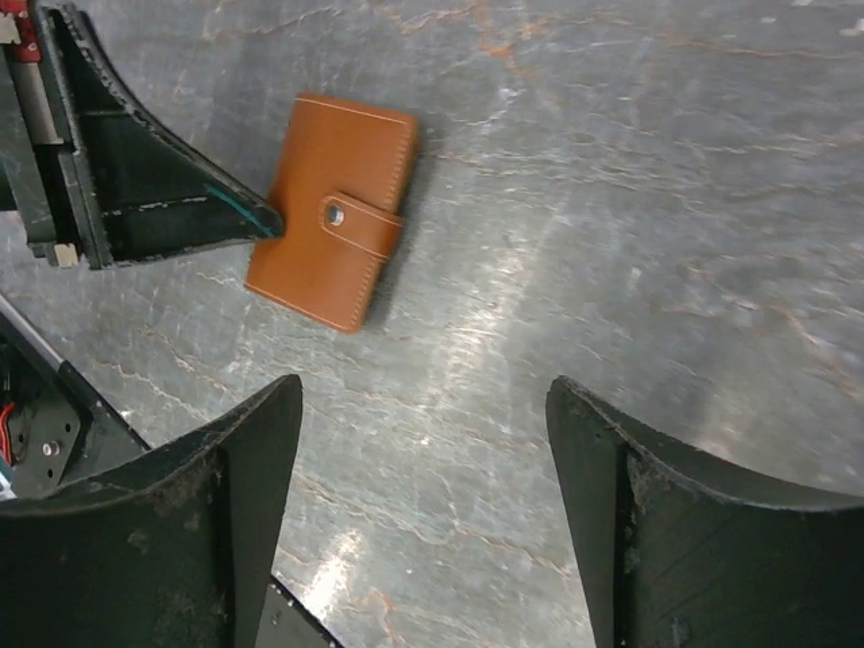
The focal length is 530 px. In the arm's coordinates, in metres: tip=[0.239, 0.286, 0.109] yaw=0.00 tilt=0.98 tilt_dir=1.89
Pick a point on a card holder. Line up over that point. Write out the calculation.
Card holder: pixel (330, 209)
Going straight down, the gripper lands at: (514, 369)
Offset right in the image ≈ -0.083 m
Offset up in the image ≈ 0.076 m
Image right, in the arm's axes = (cos(yaw), sin(yaw)) = (cos(0.00), sin(0.00)) = (1.000, 0.000)
Image up, in the arm's axes = (-sin(yaw), cos(yaw)) = (0.000, 1.000)
Move = offset right * image right + offset up * image up = -0.083 * (1.000, 0.000) + 0.076 * (0.000, 1.000) = (-0.083, 0.076) m
Goal = tip + move = (0.239, 0.286) + (-0.083, 0.076) = (0.156, 0.362) m
Distance to move = sqrt((-0.083)^2 + 0.076^2) = 0.113 m
Already lined up (within 0.02 m)? 0.113 >= 0.02, so no
